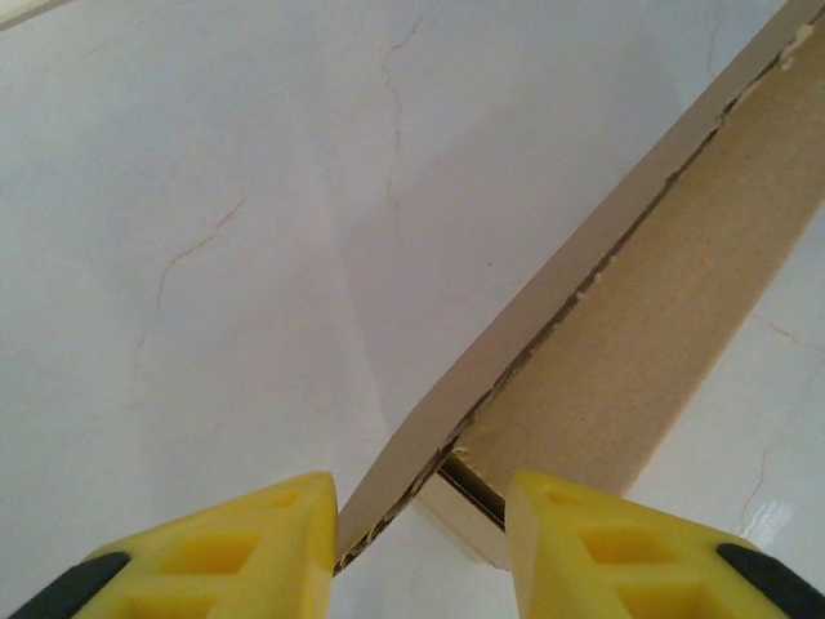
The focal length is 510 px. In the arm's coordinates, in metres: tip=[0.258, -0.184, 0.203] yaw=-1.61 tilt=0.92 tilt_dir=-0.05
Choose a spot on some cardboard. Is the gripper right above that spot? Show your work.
Cardboard: pixel (583, 415)
Spot straight below the gripper: (416, 543)
Error right in the picture ≈ 0.042 m
Error up in the picture ≈ 0.024 m
Picture right, in the arm's axes = (cos(yaw), sin(yaw)) = (cos(-1.61), sin(-1.61)) = (-0.039, -0.999)
Picture up, in the arm's axes = (-sin(yaw), cos(yaw)) = (0.999, -0.039)
Move = error right × picture right + error up × picture up = 0.042 × (-0.039, -0.999) + 0.024 × (0.999, -0.039) = (0.022, -0.043) m
Goal = tip + move = (0.258, -0.184) + (0.022, -0.043) = (0.280, -0.227) m
Length of the move = √(0.022² + (-0.043)²) = 0.048 m
Lined up (within 0.02 m)? 0.048 ≥ 0.02, so no
